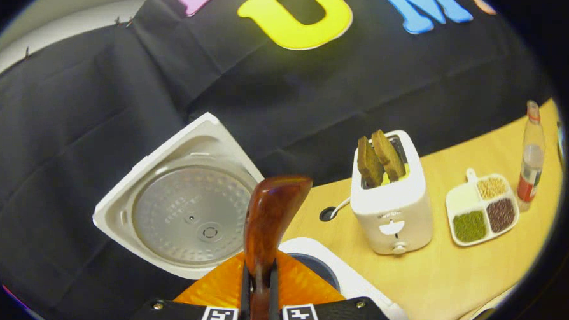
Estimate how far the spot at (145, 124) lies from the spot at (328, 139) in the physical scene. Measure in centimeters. 82.8cm
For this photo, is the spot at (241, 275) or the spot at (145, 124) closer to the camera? The spot at (241, 275)
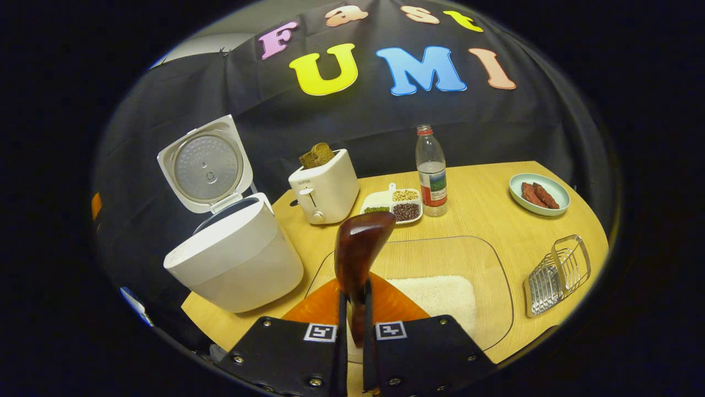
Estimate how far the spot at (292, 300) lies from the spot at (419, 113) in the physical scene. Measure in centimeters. 83.3cm
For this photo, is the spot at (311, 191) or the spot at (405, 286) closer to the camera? The spot at (405, 286)
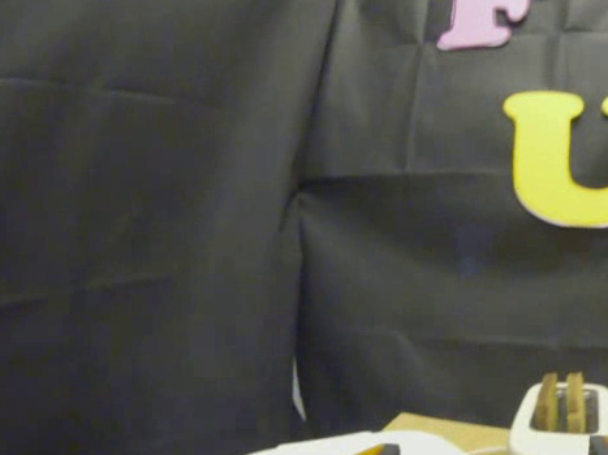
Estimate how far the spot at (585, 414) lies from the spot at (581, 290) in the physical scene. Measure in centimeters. 32.3cm
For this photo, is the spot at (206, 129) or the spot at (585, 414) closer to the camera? The spot at (585, 414)
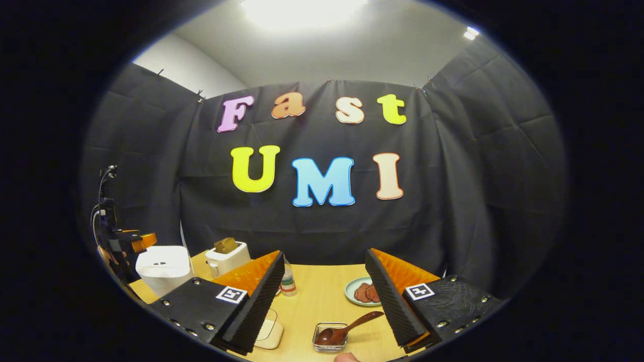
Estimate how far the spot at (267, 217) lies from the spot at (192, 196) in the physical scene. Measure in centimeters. 64.0cm
